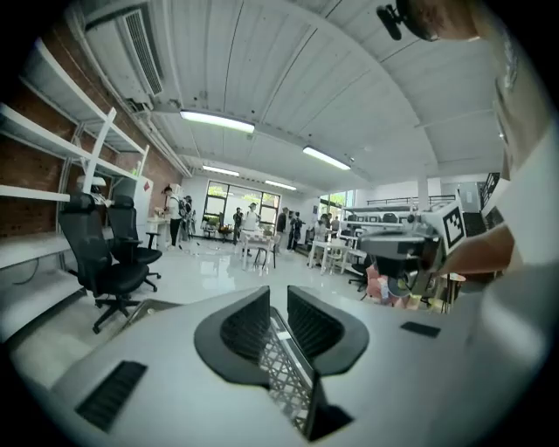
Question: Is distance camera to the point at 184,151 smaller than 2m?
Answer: No.

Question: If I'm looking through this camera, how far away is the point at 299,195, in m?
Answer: Around 4.885m.

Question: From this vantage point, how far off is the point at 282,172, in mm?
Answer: About 4365mm.

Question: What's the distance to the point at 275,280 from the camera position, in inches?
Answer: Its depth is about 96.6in.

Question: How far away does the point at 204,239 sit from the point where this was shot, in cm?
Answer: About 478.4cm from the camera.

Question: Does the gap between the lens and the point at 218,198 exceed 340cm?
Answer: Yes.

